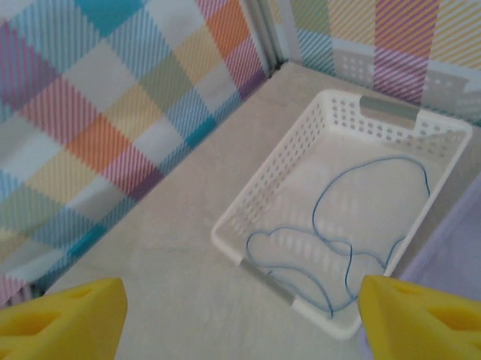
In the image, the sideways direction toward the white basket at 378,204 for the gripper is right.
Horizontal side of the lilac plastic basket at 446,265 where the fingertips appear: left
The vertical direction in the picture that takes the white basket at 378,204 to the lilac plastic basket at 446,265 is down.
